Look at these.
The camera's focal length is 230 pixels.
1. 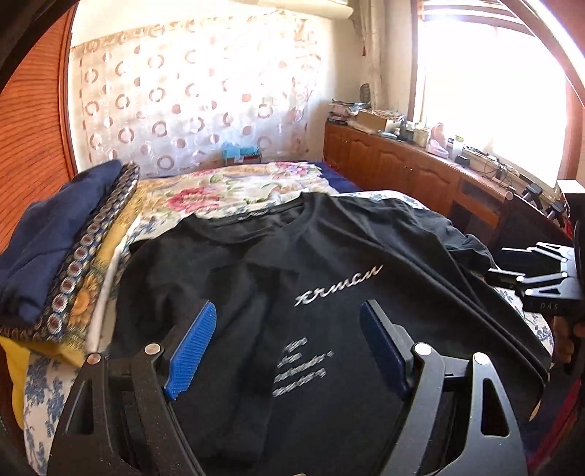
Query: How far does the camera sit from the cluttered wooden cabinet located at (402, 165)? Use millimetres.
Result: Around 1332mm.
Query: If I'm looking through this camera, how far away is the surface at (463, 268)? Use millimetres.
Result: Around 226mm.
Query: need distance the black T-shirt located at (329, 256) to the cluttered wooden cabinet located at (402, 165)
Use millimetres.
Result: Around 1421mm.
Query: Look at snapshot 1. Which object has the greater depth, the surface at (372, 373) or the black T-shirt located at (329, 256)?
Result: The black T-shirt located at (329, 256).
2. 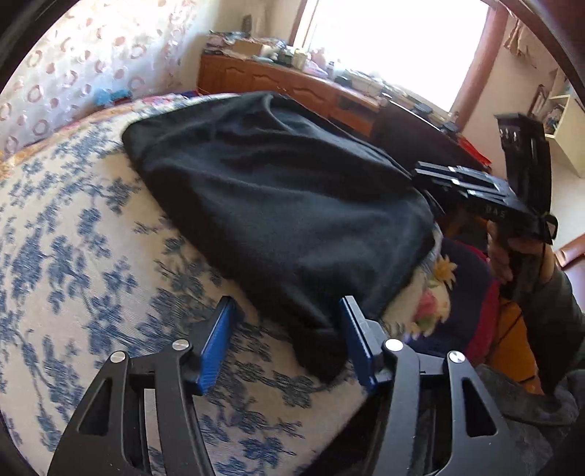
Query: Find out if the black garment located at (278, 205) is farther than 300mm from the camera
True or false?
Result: False.
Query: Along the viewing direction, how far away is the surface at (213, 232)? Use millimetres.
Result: Around 136mm.
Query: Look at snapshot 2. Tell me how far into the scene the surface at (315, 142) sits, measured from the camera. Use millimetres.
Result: Around 188mm.
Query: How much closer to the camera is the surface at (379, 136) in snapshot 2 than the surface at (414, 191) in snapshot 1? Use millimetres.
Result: 605mm.
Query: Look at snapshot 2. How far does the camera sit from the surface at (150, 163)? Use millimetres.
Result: Around 168mm.
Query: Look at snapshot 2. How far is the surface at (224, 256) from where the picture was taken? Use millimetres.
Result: Around 136mm.
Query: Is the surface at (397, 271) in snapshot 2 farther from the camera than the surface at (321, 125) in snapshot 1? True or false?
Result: False.
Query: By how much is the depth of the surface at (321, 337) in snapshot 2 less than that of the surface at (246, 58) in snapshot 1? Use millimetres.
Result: 1247mm.
